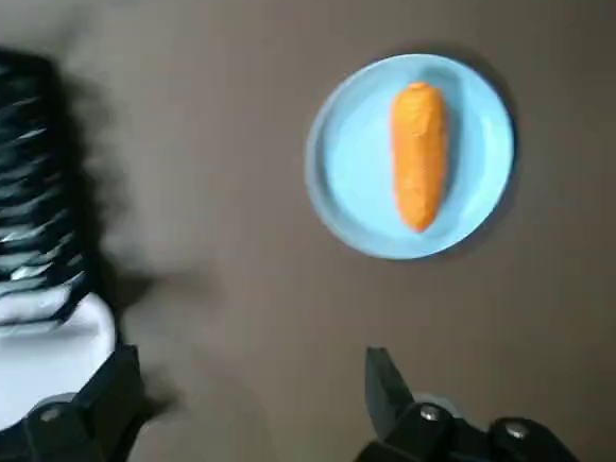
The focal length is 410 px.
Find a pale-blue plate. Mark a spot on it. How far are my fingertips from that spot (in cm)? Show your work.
Where the fingertips would meet: pixel (255, 353), depth ≈ 15.6 cm
Pale-blue plate: pixel (361, 197), depth ≈ 39.4 cm
Ahead = object depth - fingertip depth = 39.4 - 15.6 = 23.8 cm
Right of the fingertips ≈ 8.9 cm
Down from the fingertips ≈ -6.6 cm
Total distance = √(ahead² + right² + down²) = √(23.8² + 8.9² + (-6.6)²) = 26.3 cm
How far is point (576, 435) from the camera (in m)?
0.469
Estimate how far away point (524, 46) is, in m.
0.364
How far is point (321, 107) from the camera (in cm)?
37.7
